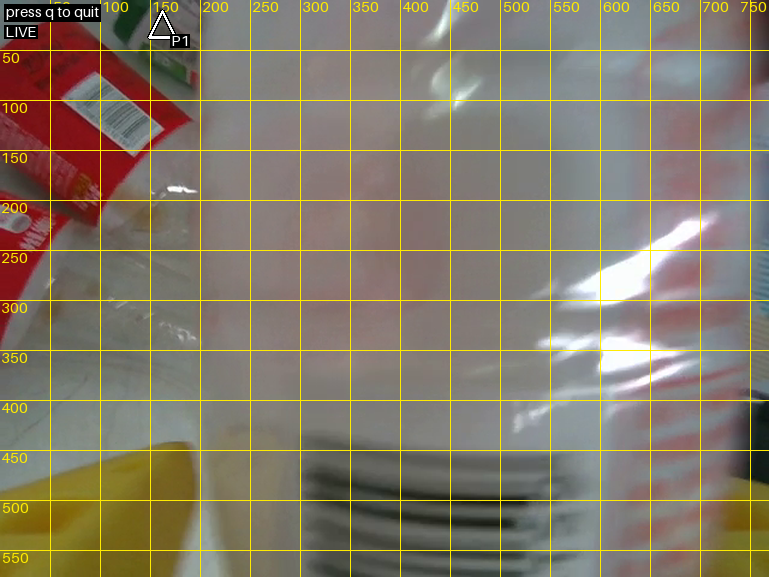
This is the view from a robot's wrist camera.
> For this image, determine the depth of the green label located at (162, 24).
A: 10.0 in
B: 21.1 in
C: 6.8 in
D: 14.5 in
A
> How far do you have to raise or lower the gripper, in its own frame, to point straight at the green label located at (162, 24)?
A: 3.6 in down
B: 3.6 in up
B
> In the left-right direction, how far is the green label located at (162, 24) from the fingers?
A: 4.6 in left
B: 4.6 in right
A
